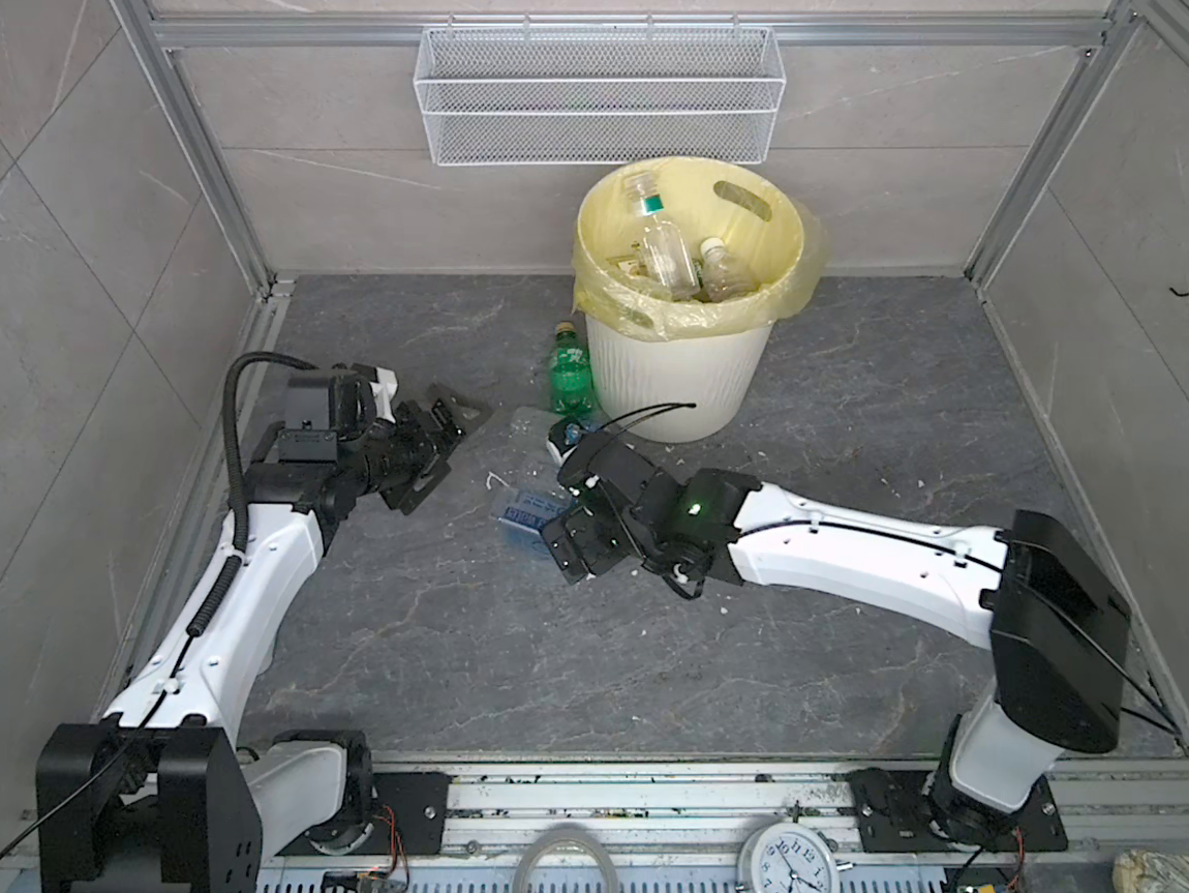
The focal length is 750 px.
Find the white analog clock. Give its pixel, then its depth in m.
(790, 869), 0.687 m
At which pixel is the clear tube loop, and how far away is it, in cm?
(530, 852), 69.7 cm
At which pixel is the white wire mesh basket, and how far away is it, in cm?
(463, 100), 90.8 cm
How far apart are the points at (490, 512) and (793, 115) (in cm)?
67.8
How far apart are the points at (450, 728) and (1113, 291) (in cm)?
97.6
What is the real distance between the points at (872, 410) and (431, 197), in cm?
72.0
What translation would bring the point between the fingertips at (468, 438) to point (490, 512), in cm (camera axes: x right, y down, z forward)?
1.3, 10.2, 8.6
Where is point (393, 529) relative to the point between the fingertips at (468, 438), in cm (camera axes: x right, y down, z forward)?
-11.4, 13.0, 12.1
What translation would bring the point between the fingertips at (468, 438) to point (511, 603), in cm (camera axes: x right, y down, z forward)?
4.0, 20.4, 6.3
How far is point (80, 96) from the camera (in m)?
0.832
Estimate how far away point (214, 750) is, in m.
0.401
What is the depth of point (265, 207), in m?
1.167
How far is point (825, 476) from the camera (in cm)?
100.3
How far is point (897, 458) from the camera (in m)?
1.021
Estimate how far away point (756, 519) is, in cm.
56.3
